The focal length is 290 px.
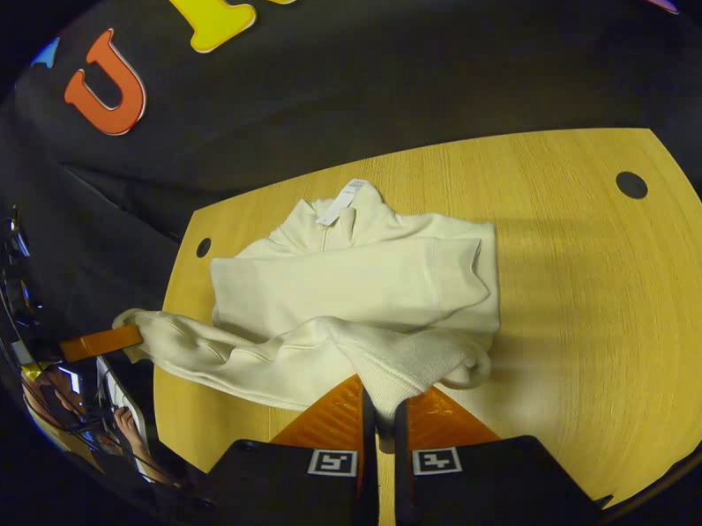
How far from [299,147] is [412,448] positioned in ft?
1.679

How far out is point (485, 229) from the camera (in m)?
0.313

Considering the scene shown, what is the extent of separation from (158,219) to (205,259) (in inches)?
13.77

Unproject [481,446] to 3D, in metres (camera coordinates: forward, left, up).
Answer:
(0.061, -0.037, -0.064)

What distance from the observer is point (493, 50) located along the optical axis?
224 millimetres

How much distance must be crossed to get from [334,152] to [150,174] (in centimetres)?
47.3

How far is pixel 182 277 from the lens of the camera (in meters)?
0.612

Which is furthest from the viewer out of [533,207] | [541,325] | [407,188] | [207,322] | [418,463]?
[207,322]

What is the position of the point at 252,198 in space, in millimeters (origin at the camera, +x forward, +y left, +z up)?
(601, 227, 162)

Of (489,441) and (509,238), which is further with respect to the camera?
(509,238)

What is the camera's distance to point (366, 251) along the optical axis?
38.6 cm

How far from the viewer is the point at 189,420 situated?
0.406 metres

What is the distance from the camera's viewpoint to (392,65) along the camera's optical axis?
0.283 meters

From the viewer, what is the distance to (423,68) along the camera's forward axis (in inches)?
11.02

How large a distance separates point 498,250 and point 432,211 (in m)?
0.115

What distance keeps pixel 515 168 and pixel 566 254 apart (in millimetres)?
171

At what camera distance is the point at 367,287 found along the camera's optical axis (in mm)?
362

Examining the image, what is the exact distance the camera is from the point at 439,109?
351 mm

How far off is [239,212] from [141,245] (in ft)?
1.554

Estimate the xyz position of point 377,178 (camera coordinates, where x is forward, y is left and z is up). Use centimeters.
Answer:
(45.4, -4.3, 16.2)

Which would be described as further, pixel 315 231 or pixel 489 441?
pixel 315 231

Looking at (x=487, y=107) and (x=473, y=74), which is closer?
(x=473, y=74)

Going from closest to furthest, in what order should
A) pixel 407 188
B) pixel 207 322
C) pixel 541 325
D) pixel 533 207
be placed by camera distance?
pixel 541 325 → pixel 533 207 → pixel 407 188 → pixel 207 322
